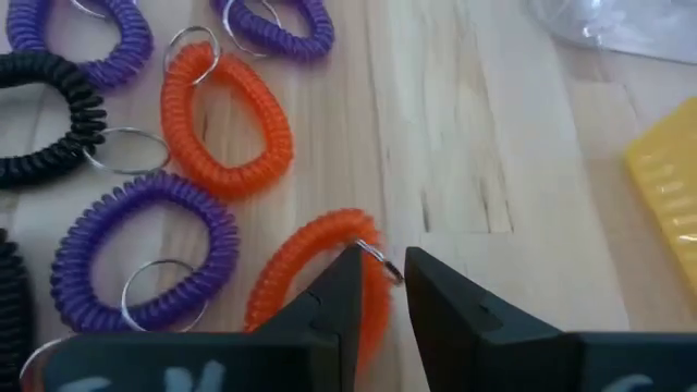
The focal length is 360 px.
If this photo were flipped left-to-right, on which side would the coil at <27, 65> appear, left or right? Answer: Right.
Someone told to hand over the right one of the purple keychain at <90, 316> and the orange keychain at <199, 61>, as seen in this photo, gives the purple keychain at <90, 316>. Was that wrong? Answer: Yes.
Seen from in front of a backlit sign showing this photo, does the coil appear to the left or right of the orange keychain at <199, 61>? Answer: Left.
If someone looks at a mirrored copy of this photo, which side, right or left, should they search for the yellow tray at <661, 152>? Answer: Left.
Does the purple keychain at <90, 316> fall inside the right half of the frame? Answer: No.
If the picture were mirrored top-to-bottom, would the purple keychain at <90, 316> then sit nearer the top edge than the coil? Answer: Yes.
